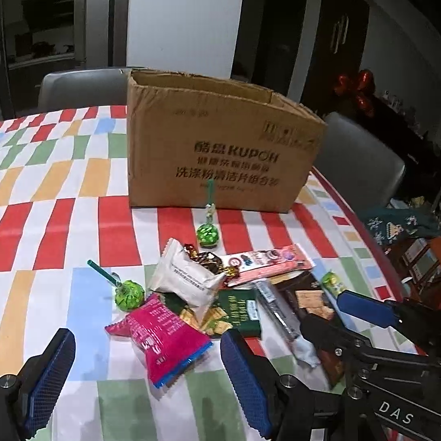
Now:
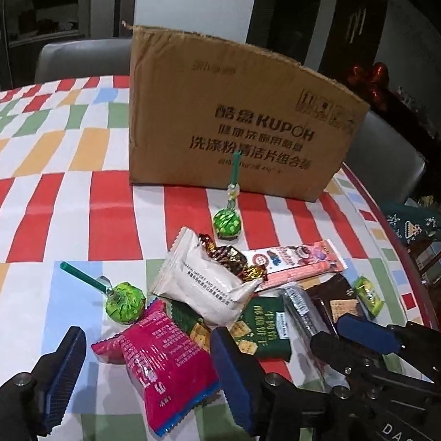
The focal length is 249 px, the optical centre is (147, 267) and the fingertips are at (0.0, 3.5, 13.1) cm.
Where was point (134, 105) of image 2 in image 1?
[132, 146]
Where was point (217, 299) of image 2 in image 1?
[195, 287]
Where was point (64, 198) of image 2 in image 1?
[77, 219]
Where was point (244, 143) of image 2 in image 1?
[219, 169]
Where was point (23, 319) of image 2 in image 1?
[49, 312]
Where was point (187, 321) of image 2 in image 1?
[175, 306]
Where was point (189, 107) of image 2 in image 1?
[174, 145]
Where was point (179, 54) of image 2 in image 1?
[164, 105]
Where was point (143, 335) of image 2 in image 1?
[143, 315]
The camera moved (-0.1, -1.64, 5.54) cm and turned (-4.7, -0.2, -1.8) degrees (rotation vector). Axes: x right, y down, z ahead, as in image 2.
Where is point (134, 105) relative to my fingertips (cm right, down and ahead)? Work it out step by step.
In image 1: (132, 146)
Lens distortion: too large to triangulate
Estimated depth: about 16.4 cm
Right of the camera: about -1.0 cm
Down from the camera: about -12.6 cm
From the fingertips = (right, down, depth) - fingertips = (-1.0, -12.6, 16.4) - (0.0, 3.5, 13.1) = (-1.0, -16.1, 3.3) cm
Between the fingers? no
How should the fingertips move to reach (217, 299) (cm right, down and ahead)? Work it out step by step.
In image 1: (195, 287)
Lens distortion: small
Without the rotation = (195, 287) rotated by (4.7, 0.2, 1.8) degrees = (195, 268)
Shift in y = 268 - 299 = -31 px
Pixels from centre = 268 - 267 = 1 px
Depth = (focal length * move down - pixels from centre * move ahead) / shift = (249 * (-1.64) - 1 * 5.54) / (-31) = (-408.36 - 5.54) / (-31) = -413.9 / (-31) = 13.4 cm
Right of the camera: about 3.9 cm
Down from the camera: about 1.8 cm
From the fingertips = (right, down, depth) - fingertips = (3.9, 1.8, 13.4) - (0.0, 3.5, 13.1) = (3.9, -1.7, 0.3) cm
Between the fingers? maybe
